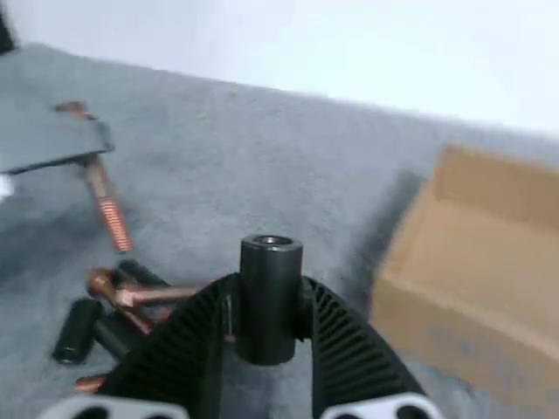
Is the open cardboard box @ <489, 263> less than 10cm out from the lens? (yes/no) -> No.
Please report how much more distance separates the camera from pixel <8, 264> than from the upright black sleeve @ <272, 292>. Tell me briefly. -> Roughly 15.2cm farther from the camera.
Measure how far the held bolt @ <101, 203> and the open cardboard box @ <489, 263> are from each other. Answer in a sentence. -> That's roughly 24.3cm.
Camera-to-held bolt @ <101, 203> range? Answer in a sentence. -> The depth is 18.7cm.
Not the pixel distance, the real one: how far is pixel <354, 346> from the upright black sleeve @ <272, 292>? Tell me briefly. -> Somewhere around 3.3cm.
